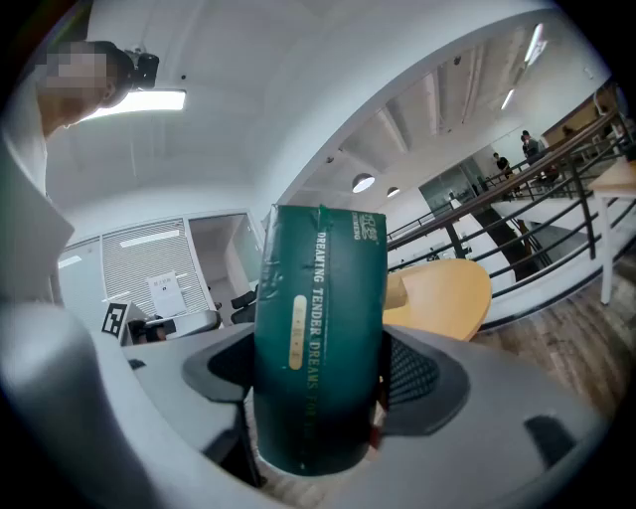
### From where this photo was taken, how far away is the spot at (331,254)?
Approximately 0.3 ft.

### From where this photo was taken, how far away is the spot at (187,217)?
Approximately 4.6 ft.

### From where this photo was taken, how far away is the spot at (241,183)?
Approximately 6.9 ft.

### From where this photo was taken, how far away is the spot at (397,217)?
Approximately 17.4 ft.

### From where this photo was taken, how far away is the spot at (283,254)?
Approximately 0.3 ft.

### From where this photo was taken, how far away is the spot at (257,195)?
Approximately 7.0 ft.

